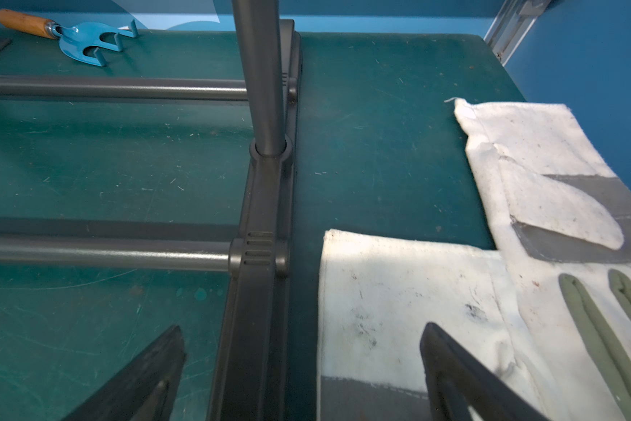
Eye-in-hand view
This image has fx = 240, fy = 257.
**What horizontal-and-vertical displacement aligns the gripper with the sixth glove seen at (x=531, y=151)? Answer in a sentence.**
Aiming the tool tip at the sixth glove seen at (x=531, y=151) without moving forward requires 21.9 cm right and 2.7 cm up.

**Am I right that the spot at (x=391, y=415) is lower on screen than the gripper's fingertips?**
Yes.

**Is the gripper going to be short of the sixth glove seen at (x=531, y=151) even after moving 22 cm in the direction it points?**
No

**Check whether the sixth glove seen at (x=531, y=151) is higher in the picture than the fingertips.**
Yes.

